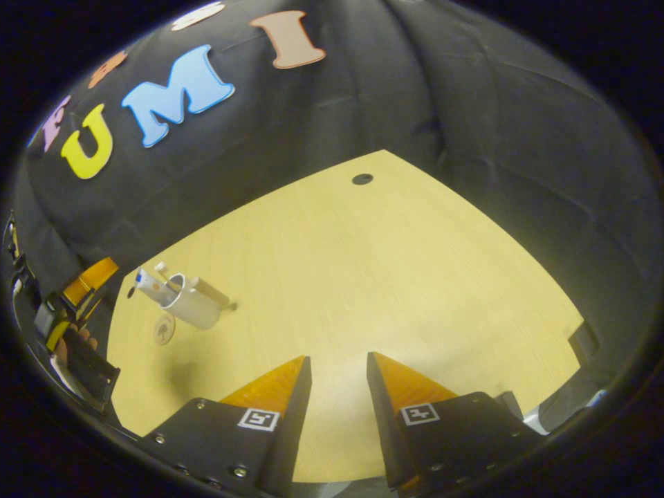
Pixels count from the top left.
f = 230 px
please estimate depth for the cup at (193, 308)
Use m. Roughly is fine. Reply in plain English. I'd say 0.32 m.
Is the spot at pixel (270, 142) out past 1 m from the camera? No
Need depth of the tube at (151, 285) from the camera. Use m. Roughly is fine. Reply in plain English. Roughly 0.27 m from the viewpoint.
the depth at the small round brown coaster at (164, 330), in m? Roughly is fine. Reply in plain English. It's roughly 0.37 m from the lens.
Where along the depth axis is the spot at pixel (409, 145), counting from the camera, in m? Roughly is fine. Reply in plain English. Estimated at 0.63 m.
